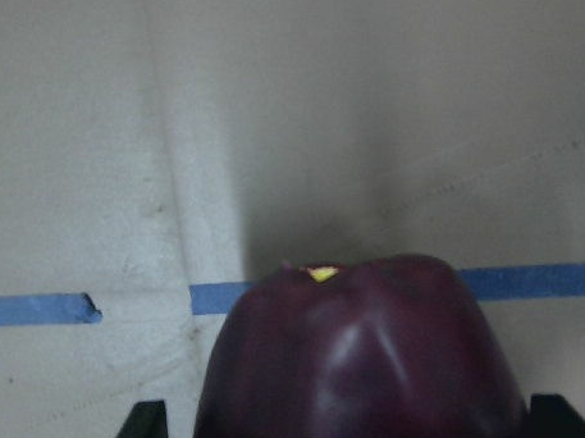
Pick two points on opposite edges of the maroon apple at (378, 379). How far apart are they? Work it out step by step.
True size: about 7.8 cm
Opposite edges: (205, 379), (512, 379)
Size in pixels = 512 - 205 = 307 px
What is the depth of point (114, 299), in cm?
18.3
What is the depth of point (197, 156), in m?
0.169
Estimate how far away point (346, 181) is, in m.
0.166
